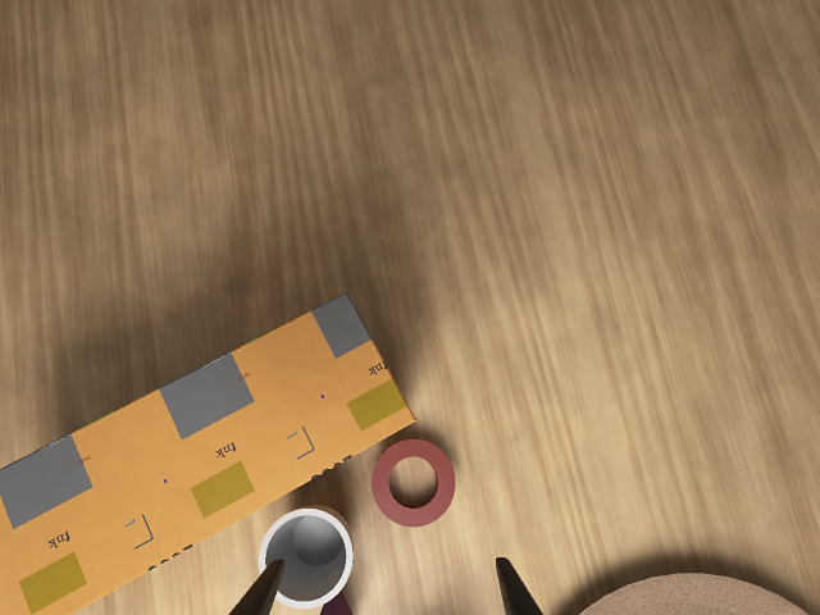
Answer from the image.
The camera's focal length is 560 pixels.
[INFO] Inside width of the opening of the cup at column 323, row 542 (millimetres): 44
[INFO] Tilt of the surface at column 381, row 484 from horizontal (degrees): 0
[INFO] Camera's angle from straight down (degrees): 13
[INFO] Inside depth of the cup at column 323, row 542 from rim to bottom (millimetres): 59
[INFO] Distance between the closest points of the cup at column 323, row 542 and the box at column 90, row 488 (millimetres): 10
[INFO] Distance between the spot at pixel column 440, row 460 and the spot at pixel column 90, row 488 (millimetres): 201
